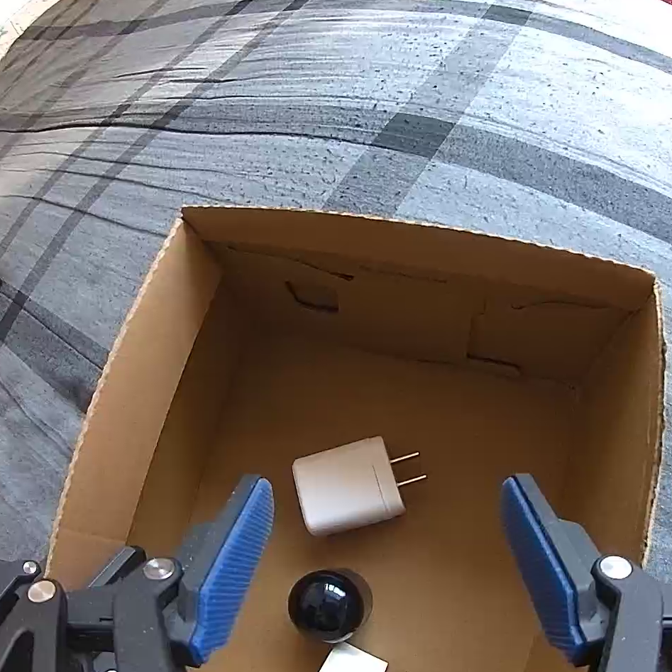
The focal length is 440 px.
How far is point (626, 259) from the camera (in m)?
0.274
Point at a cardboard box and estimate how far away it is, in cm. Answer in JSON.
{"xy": [277, 334], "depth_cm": 27.1}
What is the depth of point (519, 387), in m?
0.247
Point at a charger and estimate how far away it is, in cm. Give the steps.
Location: (348, 485)
Edge pixels: (350, 443), (372, 523)
Size in the image = √((372 - 350)² + (523 - 443)²) = 83 px
Actual size ≈ 4.1 cm
Depth = focal length × actual size / size in the image = 440 × 4.1 / 83 = 21.7 cm
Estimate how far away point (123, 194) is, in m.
0.358
